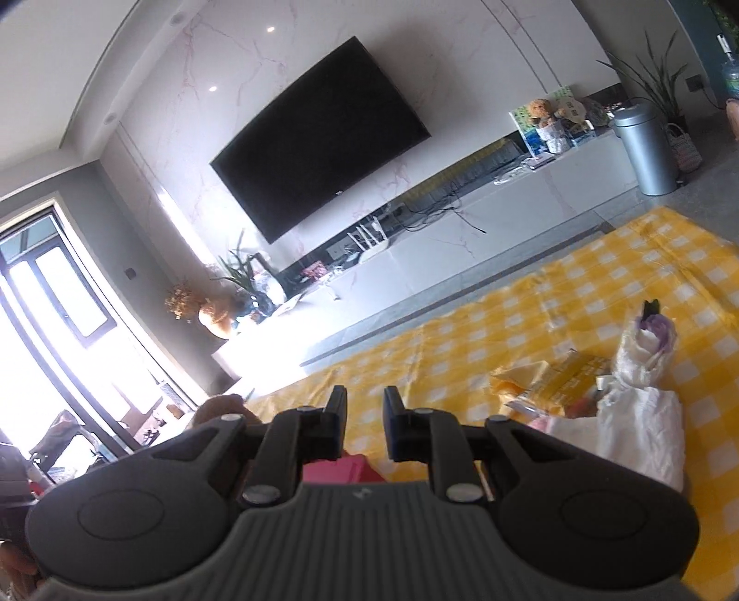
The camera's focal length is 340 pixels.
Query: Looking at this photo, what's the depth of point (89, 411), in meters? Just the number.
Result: 1.769
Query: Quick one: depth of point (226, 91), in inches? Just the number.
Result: 65.5
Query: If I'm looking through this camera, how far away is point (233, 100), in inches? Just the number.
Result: 66.4
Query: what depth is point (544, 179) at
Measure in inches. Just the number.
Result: 53.4
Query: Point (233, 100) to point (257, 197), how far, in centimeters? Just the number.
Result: 64.4
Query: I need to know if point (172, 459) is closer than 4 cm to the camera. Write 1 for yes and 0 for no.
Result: 0
